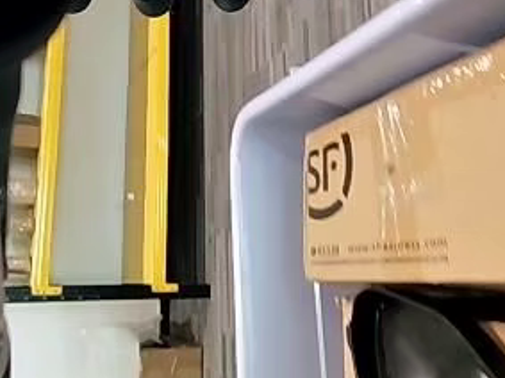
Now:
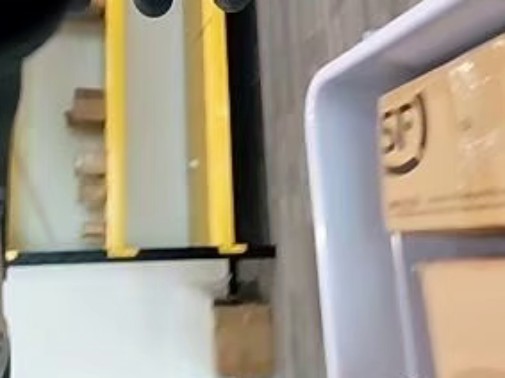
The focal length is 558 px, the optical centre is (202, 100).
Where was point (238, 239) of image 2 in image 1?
[169, 278]
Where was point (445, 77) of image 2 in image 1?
[371, 117]
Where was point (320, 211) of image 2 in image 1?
[241, 256]
